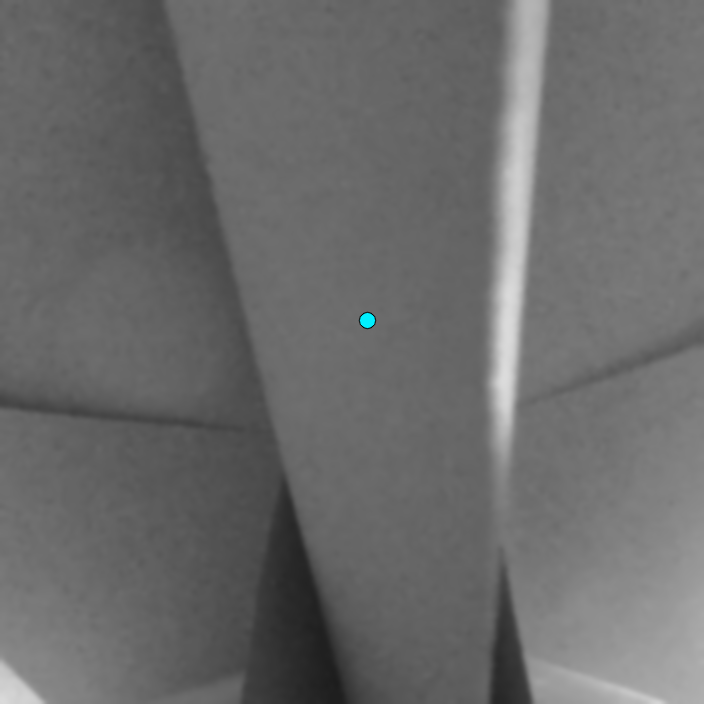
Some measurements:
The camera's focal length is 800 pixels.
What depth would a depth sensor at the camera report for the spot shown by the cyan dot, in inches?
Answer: 2.1 inches.
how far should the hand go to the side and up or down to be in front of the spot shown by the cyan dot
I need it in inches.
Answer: Left: 0.1 inches, then up: 2.1 inches.
